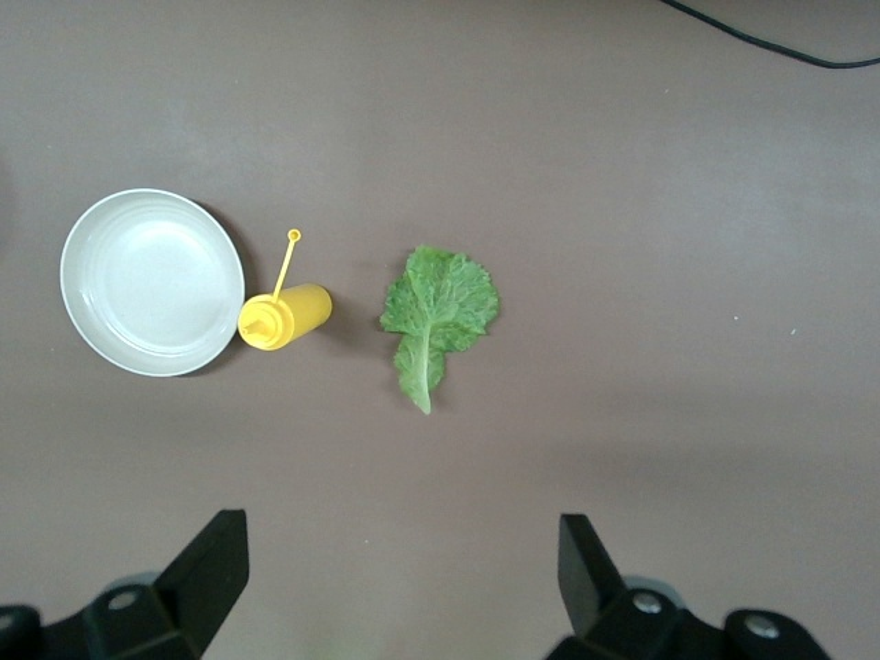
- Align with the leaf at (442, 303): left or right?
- Right
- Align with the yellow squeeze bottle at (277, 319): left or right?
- Left
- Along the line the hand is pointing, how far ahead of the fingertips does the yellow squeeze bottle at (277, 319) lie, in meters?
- 0.28 meters
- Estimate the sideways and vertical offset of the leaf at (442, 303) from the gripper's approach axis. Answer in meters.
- Right 0.01 meters; up 0.04 meters
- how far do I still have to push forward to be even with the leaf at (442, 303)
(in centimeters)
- 40 centimeters
